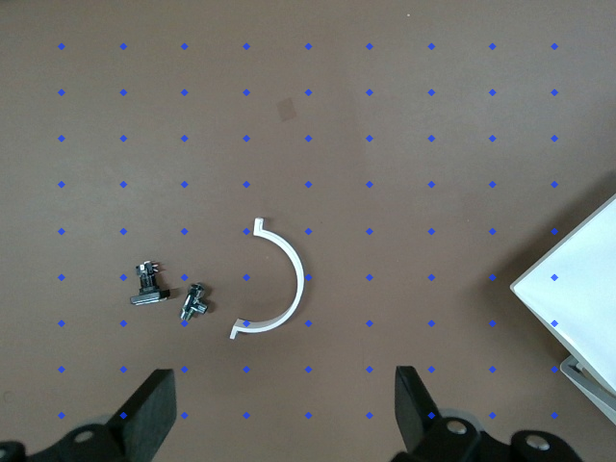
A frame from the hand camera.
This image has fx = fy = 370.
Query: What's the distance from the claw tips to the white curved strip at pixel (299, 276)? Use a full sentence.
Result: Distance from the claw tips to the white curved strip at pixel (299, 276) is estimated at 40.5 cm.
